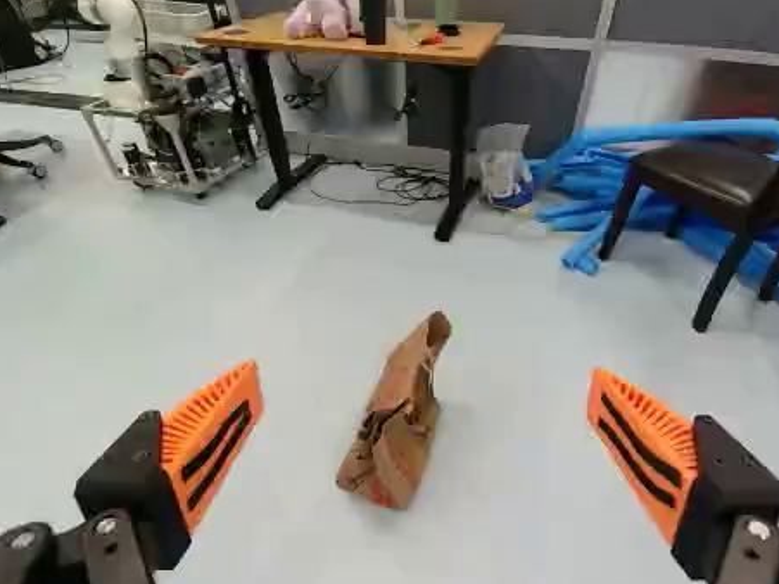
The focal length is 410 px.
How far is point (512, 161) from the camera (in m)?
1.839
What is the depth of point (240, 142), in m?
2.111
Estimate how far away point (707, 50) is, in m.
1.571
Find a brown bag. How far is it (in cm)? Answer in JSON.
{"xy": [382, 467], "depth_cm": 80.5}
